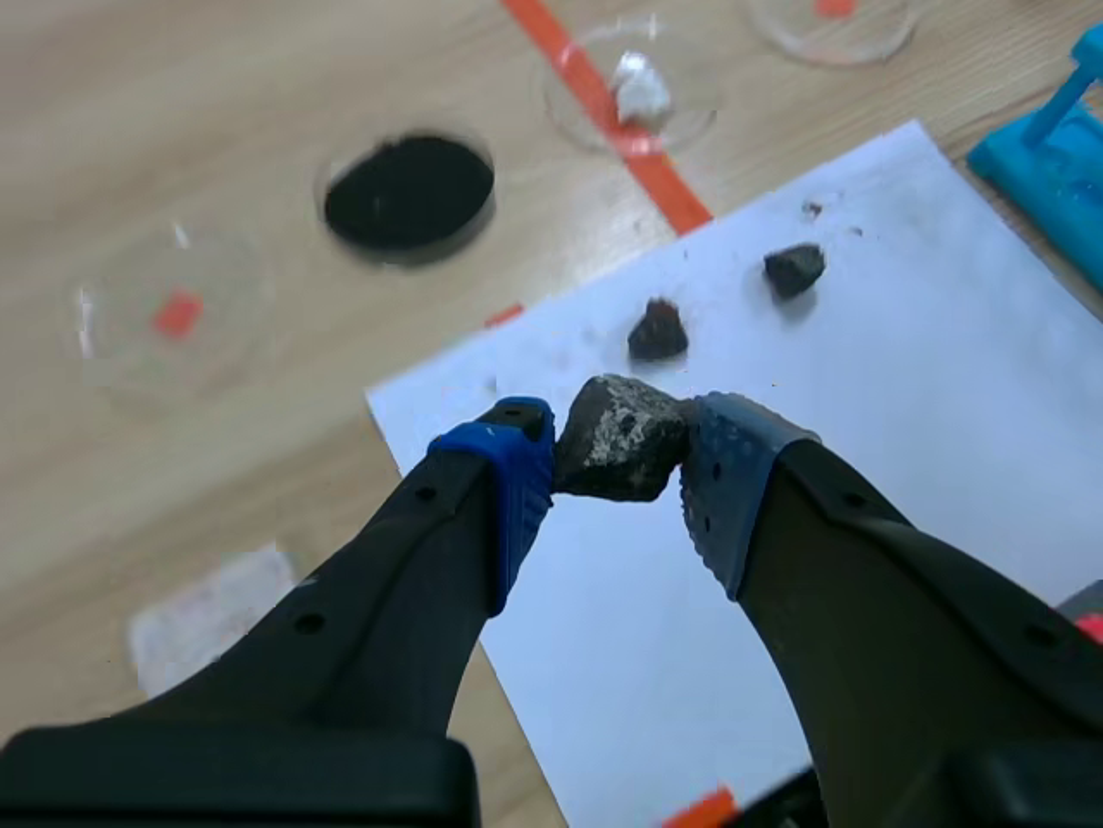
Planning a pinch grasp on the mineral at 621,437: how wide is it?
2.4 cm
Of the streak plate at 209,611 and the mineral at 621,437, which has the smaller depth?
the mineral
